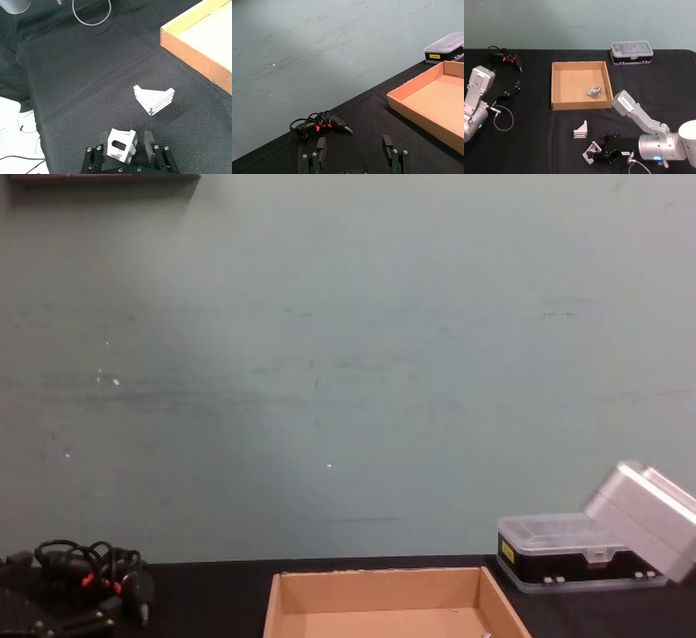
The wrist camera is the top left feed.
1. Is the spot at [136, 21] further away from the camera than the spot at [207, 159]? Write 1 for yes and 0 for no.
1
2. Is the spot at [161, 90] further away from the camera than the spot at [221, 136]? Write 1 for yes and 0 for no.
1
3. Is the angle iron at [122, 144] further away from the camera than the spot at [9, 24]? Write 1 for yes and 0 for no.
0
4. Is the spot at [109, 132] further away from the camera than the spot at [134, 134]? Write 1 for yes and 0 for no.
1
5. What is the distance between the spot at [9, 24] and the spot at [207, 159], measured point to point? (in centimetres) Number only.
96.5
